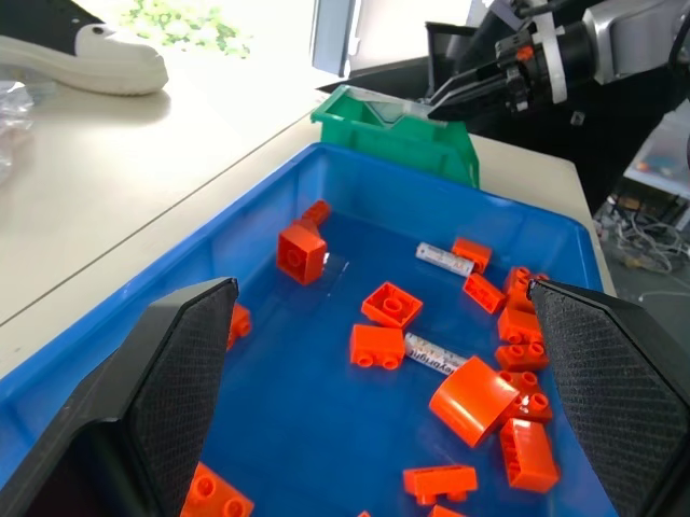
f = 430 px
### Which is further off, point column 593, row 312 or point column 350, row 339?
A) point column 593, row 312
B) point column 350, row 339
B

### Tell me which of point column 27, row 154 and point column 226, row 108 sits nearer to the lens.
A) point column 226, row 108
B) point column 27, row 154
B

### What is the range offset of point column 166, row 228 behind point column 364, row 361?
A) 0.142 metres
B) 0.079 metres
B

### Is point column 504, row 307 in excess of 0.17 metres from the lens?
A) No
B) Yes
B

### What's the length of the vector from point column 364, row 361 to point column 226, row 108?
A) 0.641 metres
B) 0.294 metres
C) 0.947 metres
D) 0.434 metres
D

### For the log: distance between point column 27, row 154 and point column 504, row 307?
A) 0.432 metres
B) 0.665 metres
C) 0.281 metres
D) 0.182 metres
A

